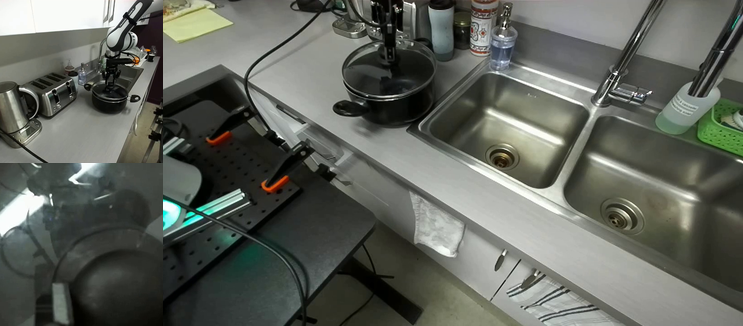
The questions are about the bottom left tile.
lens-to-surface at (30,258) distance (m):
0.206
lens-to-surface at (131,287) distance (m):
0.156
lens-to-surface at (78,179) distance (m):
0.200
